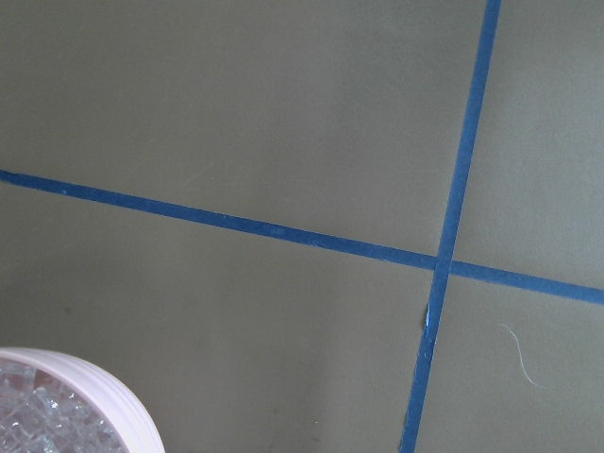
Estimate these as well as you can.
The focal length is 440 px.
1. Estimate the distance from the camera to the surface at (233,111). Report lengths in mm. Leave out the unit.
328
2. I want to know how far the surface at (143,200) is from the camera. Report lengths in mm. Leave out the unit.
330
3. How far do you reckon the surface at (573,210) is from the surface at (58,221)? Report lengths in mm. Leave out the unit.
378
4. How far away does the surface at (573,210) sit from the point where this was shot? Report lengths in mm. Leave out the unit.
305
